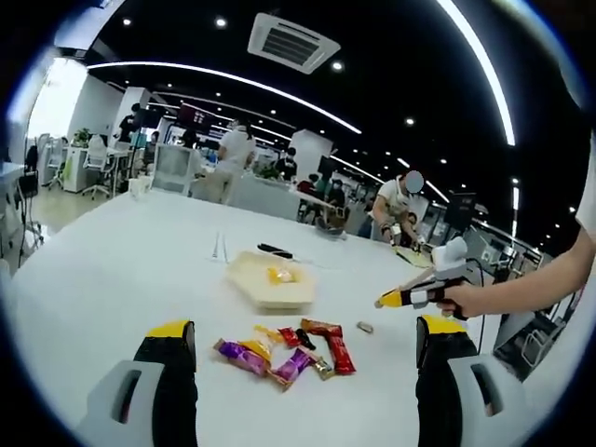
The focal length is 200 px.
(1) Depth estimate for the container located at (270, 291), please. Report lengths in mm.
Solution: 426
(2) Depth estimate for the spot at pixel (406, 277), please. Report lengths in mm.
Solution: 866
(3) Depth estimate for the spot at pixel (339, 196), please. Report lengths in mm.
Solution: 4735
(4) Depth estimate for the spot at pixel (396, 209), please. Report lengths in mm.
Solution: 1519
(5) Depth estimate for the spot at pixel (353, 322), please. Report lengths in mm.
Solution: 410
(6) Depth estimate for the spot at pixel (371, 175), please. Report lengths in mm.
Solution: 5337
